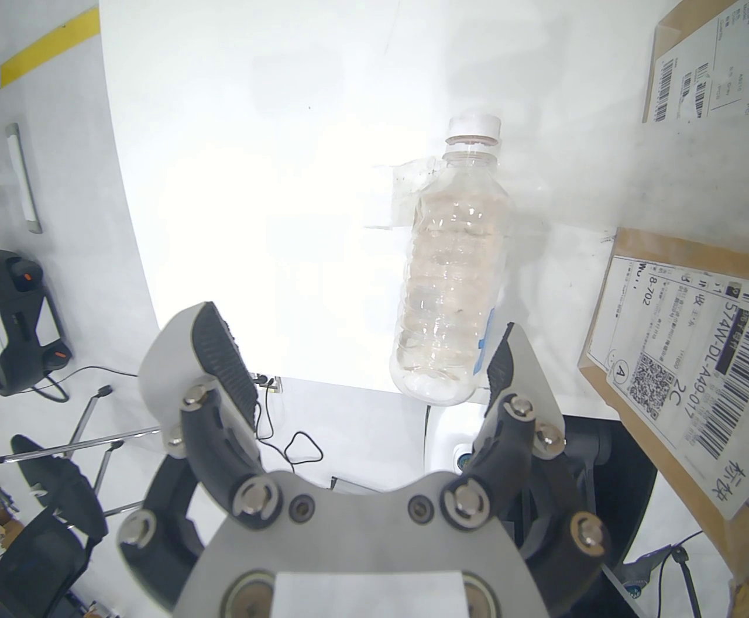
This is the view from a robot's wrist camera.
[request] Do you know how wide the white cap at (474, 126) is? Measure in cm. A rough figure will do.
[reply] Approx. 2cm.
